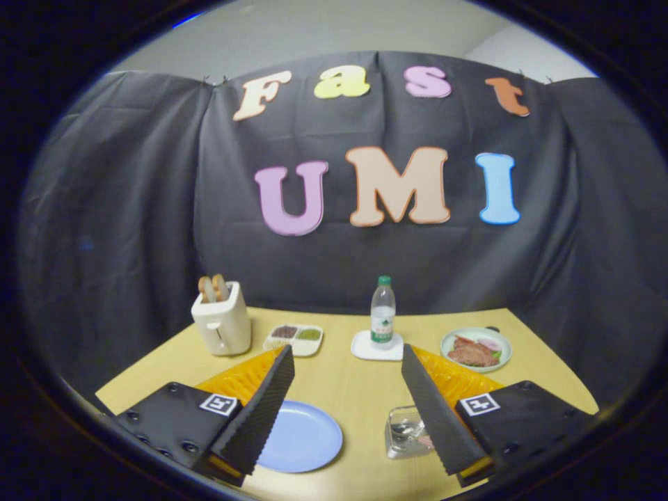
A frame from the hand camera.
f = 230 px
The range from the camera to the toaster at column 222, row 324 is 494 mm.
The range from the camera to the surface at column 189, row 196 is 884 mm.
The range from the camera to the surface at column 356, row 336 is 606 mm.
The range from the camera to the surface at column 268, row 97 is 757 mm.
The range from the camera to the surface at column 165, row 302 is 805 mm.
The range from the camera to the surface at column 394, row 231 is 737 mm.
